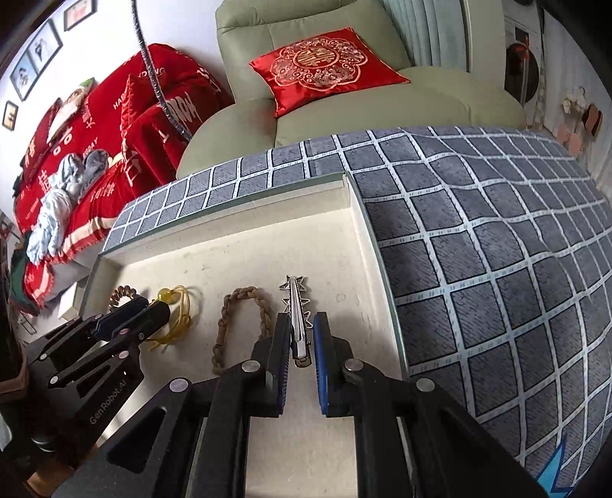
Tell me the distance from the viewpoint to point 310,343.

That's 12.6 centimetres.

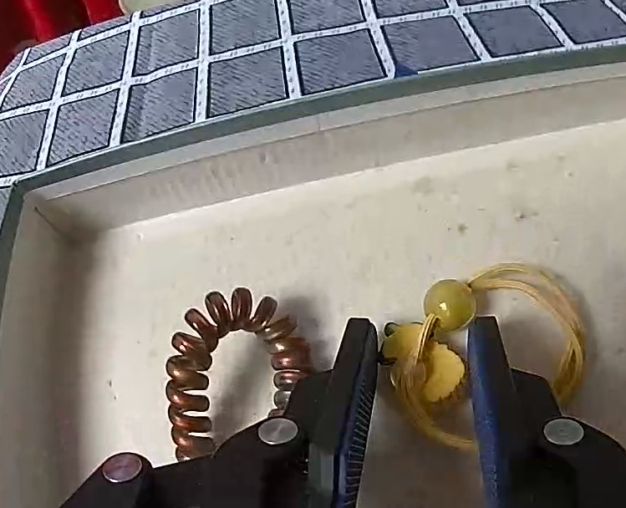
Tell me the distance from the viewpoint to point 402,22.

That's 20.9 centimetres.

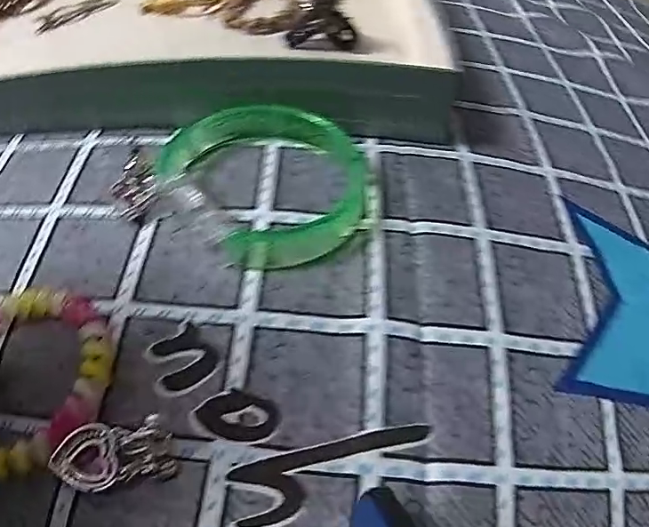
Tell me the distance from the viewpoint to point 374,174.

That's 20.8 centimetres.

